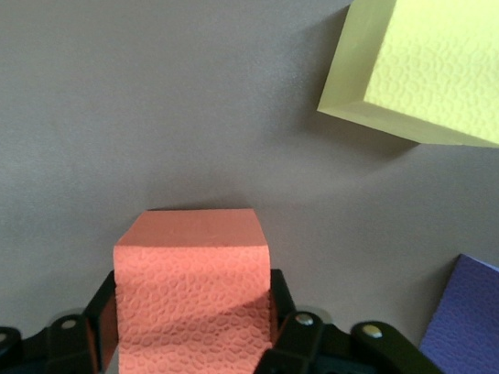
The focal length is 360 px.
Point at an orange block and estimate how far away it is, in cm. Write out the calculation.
Pixel: (193, 268)
Edges: (116, 294), (268, 291)
Apparent size = sqrt((268 - 116)**2 + (294 - 291)**2) = 152 px
Actual size ~ 5.9 cm
Distance = focal length * actual size / apparent size = 360 * 5.9 / 152 = 14.0 cm
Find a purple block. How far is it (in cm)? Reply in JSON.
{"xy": [466, 339], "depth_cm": 17.3}
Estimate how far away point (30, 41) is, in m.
0.19
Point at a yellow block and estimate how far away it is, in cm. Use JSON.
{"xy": [419, 73], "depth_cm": 12.9}
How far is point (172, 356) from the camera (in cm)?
13.4
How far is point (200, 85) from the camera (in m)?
0.19
